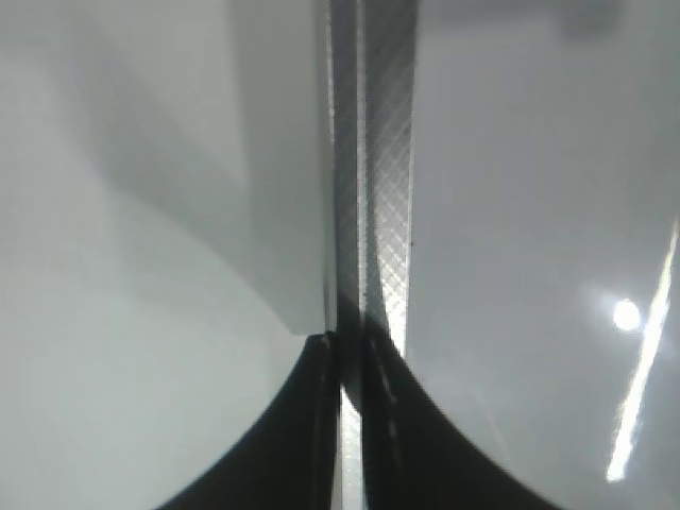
The depth of the point at 479,66 is 0.109 metres.
The vector from the point at 564,62 to the point at 452,81 has a length of 0.025 metres.
The range from the camera to the point at 345,122 is 0.109 metres.
Measured from the camera, the point at 566,420 sits behind the point at 2,182 by 0.060 metres.
The z-distance from the camera to the point at 452,81 is 0.109 metres.
